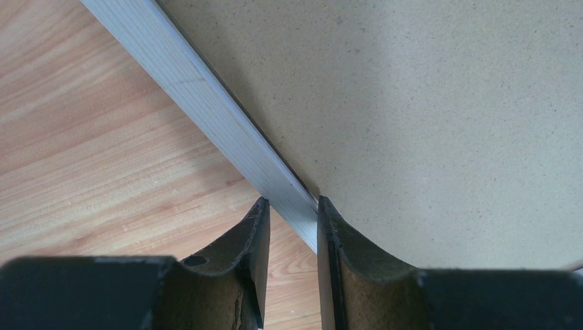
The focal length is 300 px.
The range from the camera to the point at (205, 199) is one hundred fifty-nine millimetres.
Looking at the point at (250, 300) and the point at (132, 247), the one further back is the point at (132, 247).
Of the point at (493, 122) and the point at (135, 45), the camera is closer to the point at (135, 45).
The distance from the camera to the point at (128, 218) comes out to one hundred sixty-one millimetres.
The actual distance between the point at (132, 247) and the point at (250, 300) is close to one hundred thirty-one millimetres.
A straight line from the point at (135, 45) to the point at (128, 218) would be ninety-four millimetres long.
